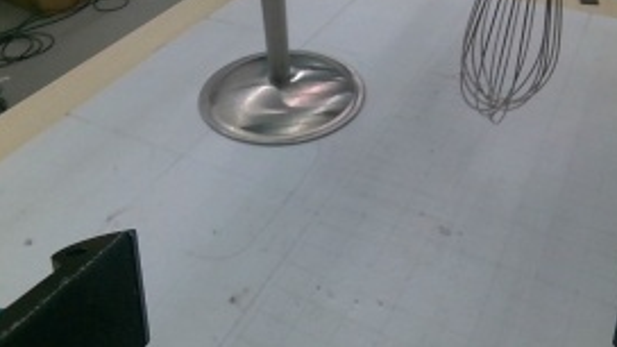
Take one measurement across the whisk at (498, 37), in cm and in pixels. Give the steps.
True size ≈ 10.0 cm
Edge pixels: (463, 37), (559, 37)
Size in the image = 559 - 463 = 96 px
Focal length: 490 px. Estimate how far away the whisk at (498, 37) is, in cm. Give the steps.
Distance = focal length · true size / size in the image = 490 · 10.0 / 96 = 51.0 cm
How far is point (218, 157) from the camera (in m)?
0.392
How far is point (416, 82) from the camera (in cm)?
45.9
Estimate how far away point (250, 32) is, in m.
0.529
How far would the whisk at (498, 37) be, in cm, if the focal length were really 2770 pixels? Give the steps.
Distance = focal length · true size / size in the image = 2770 · 10.0 / 96 = 288.5 cm
